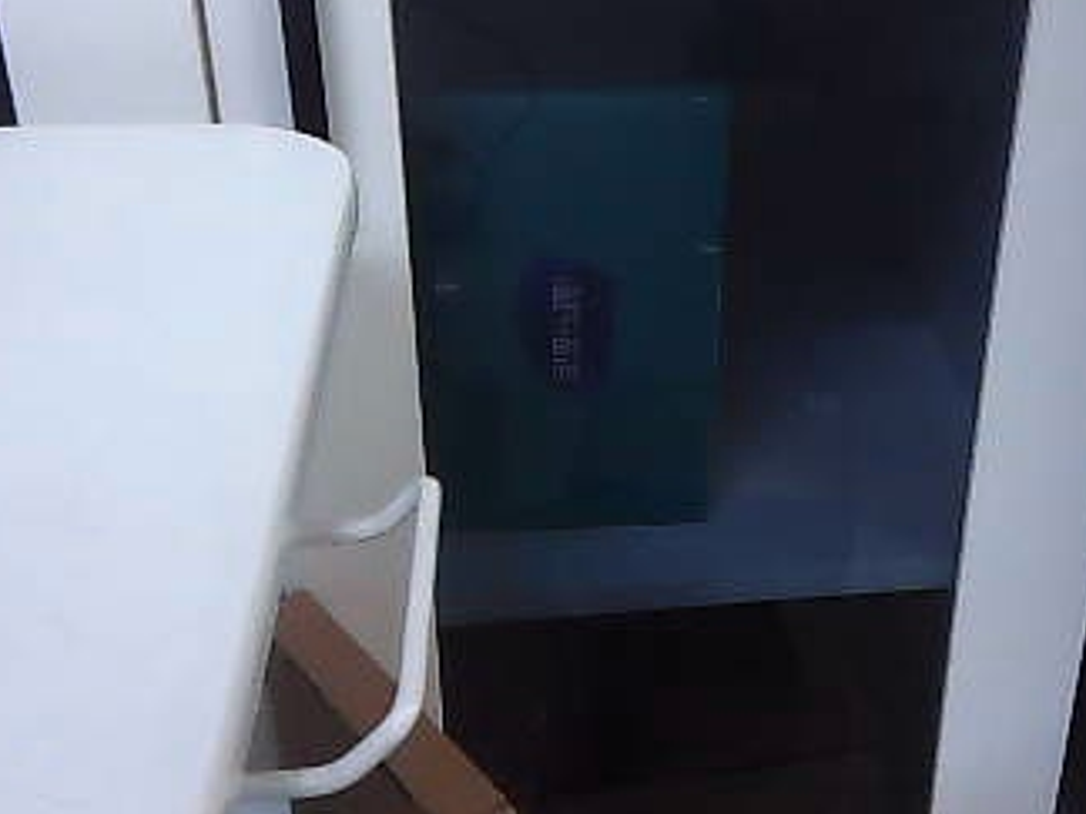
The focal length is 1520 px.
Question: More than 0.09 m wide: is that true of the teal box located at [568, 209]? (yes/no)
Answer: Yes.

